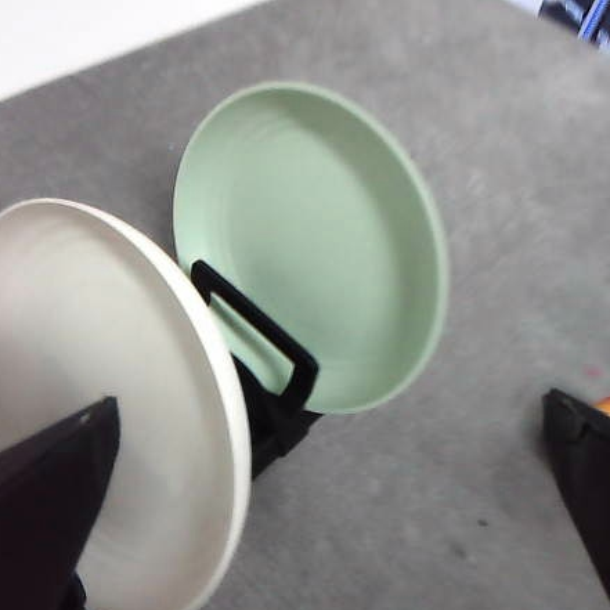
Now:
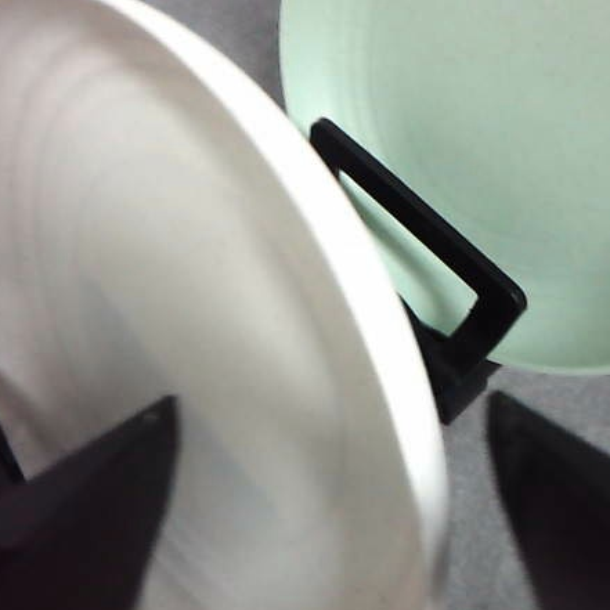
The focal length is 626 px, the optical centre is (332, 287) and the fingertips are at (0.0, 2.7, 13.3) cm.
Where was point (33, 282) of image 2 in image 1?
[8, 360]
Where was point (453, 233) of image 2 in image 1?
[276, 327]
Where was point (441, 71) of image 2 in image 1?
[270, 233]
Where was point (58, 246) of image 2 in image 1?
[32, 335]
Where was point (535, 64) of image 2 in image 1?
[318, 231]
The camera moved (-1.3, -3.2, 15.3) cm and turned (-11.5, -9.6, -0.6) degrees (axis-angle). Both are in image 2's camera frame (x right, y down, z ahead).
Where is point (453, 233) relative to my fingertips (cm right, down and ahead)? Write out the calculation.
Same point in image 1: (276, 327)
Lens distortion: small
With the camera's turn undone = (276, 327) rotated by (11.5, 9.6, 0.6) degrees = (382, 200)
Disparity in x = 382 - 453 = -71 px
Pixels from centre = 382 - 332 = 50 px
Depth = (focal length × move right - pixels from centre × move ahead) / disparity = (626 × (-1.3) - 50 × 15.3) / (-71) = (-813.8 - 765) / (-71) = -1578.8 / (-71) = 22.2 cm
Right of the camera = (x - centre x) × depth / focal length = (453 - 332) × 22.2 / 626 = 4.3 cm
Down from the camera = (y - centre y) × depth / focal length = (233 - 287) × 22.2 / 626 = -1.9 cm
Offset = (right, down, depth) - fingertips = (4.3, -1.9, 22.2) - (0.0, 2.7, 13.3) = (4.3, -4.6, 8.9) cm
Between the fingers? no
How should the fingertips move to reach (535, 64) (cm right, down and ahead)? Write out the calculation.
Same point in image 1: (318, 231)
Lens distortion: small
With the camera's turn undone = (318, 231) rotated by (11.5, 9.6, 0.6) degrees = (427, 99)
Disparity in x = 427 - 535 = -108 px
Pixels from centre = 427 - 332 = 95 px
Depth = (focal length × move right - pixels from centre × move ahead) / disparity = (626 × (-1.3) - 95 × 15.3) / (-108) = (-813.8 - 1453.5) / (-108) = -2267.3 / (-108) = 21.0 cm
Right of the camera = (x - centre x) × depth / focal length = (535 - 332) × 21.0 / 626 = 6.8 cm
Down from the camera = (y - centre y) × depth / focal length = (64 - 287) × 21.0 / 626 = -7.5 cm
Offset = (right, down, depth) - fingertips = (6.8, -7.5, 21.0) - (0.0, 2.7, 13.3) = (6.8, -10.2, 7.7) cm
Between the fingers? no
